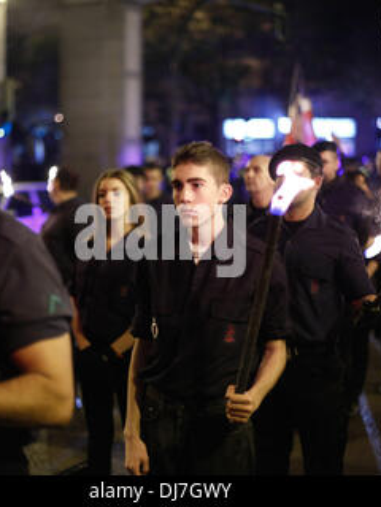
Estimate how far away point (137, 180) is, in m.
9.793
